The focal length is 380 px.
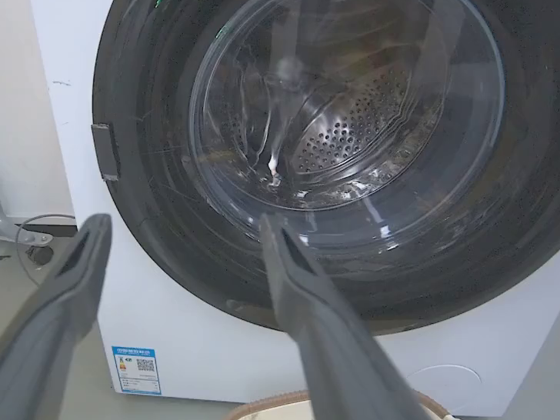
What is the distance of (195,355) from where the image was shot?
54.7 centimetres

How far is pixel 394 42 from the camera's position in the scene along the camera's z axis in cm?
40.2

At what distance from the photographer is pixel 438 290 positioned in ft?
1.505

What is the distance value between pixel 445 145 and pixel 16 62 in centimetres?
93.1

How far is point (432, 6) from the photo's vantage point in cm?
36.7

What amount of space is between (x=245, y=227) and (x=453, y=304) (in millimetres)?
244

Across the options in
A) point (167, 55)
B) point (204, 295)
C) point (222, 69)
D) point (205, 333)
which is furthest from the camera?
point (205, 333)

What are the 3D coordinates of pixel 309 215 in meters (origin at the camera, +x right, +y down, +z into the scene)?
(0.034, 0.008, 0.492)

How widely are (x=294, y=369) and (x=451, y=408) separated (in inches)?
9.72

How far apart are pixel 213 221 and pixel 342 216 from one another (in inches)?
6.34

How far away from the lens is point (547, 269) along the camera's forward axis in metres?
0.501

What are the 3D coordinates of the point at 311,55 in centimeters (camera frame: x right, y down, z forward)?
(3.1, -16.3, 40.7)

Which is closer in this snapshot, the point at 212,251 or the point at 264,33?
the point at 264,33

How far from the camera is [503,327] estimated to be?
54.4cm

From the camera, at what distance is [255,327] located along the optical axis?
52.4 centimetres

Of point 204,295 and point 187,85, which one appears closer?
point 187,85

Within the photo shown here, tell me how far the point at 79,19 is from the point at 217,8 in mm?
136

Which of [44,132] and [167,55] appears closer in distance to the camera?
[167,55]

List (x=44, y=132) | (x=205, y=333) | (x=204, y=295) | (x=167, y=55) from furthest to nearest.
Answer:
1. (x=44, y=132)
2. (x=205, y=333)
3. (x=204, y=295)
4. (x=167, y=55)

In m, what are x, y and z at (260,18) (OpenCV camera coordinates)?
(-0.019, -0.186, 0.366)

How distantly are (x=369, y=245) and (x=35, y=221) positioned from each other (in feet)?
3.188

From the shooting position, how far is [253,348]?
0.545 m

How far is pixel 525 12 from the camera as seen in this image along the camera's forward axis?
34.2 cm
